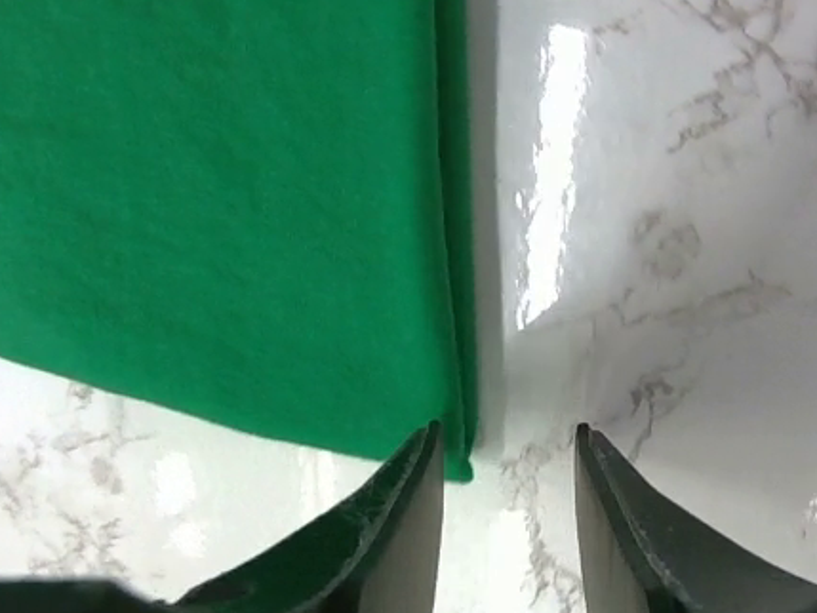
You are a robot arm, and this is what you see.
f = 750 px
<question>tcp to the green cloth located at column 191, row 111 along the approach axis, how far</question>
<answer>Approximately 5.2 cm.</answer>
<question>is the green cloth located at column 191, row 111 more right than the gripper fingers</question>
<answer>no</answer>
